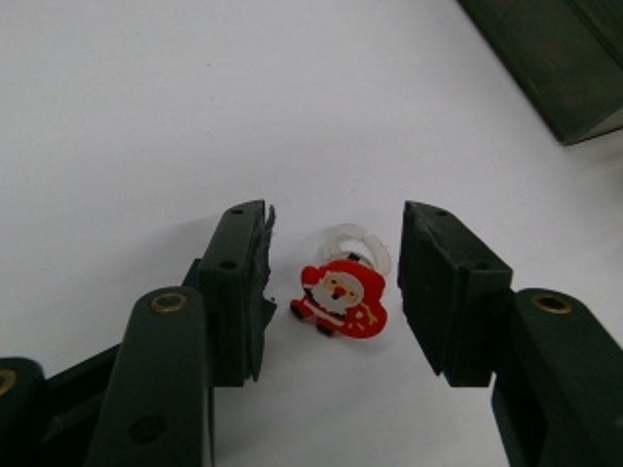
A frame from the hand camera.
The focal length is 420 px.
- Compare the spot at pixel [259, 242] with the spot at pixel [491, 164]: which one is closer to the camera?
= spot at pixel [259, 242]
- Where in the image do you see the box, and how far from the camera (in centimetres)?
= [594, 59], 16.1 cm
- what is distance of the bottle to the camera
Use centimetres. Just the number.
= not in frame
